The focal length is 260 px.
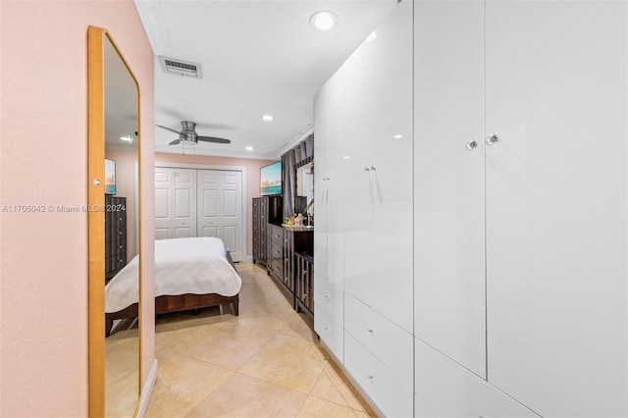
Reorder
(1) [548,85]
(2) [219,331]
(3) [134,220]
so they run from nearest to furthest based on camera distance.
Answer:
(1) [548,85] < (3) [134,220] < (2) [219,331]

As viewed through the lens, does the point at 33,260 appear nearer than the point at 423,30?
Yes

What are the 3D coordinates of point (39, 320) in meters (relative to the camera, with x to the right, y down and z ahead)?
(-0.68, 0.28, 0.64)

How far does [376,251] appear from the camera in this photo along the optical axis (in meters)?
1.52

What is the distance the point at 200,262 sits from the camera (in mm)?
2904

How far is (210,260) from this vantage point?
2945mm

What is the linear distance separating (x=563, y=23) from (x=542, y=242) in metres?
0.62

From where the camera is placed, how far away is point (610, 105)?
633 millimetres

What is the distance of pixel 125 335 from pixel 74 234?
686 mm

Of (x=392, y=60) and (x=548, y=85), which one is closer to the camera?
(x=548, y=85)

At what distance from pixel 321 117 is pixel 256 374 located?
2.19 metres

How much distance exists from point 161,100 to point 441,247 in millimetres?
3271

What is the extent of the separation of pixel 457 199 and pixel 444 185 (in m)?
0.09

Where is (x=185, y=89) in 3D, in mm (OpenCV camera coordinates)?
(-1334, -1242, 2672)

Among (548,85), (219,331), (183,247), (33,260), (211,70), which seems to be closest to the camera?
(33,260)

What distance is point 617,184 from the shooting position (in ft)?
2.04

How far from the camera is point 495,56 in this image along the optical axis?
0.88 metres

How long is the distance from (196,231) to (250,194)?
140 centimetres

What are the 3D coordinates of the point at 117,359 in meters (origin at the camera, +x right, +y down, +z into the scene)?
(-0.85, 0.65, 1.11)

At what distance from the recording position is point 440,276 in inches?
43.3

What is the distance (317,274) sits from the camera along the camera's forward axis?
7.83 ft

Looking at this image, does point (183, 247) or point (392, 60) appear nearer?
point (392, 60)

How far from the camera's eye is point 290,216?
4629mm
